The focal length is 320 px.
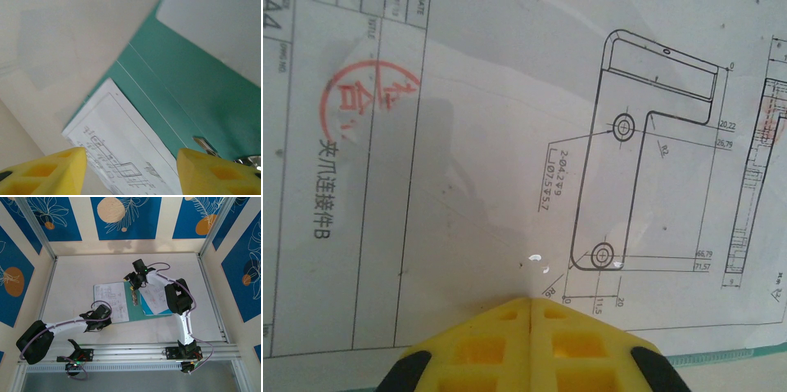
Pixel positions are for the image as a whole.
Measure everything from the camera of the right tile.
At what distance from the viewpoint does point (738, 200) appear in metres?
0.113

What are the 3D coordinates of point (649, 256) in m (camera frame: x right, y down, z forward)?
(0.040, 0.020, 0.103)

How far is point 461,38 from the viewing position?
0.248 feet

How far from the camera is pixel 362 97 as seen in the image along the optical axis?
7.1cm

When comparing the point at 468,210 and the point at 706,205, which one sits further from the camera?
the point at 706,205

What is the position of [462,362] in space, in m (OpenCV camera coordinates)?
(-0.013, 0.035, 0.066)

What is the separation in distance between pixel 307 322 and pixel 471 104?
0.066 meters

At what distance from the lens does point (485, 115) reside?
3.15 inches

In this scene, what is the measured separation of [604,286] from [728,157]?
0.062 meters

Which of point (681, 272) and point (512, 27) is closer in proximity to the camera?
point (512, 27)

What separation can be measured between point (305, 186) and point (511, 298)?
58 millimetres

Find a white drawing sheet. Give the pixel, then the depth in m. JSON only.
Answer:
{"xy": [508, 163], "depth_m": 0.084}

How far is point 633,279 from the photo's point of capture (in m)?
0.103

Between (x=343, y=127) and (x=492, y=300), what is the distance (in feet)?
0.188

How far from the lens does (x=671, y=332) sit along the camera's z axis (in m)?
0.113

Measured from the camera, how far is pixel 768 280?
0.128m

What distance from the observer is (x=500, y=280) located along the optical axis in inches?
3.48
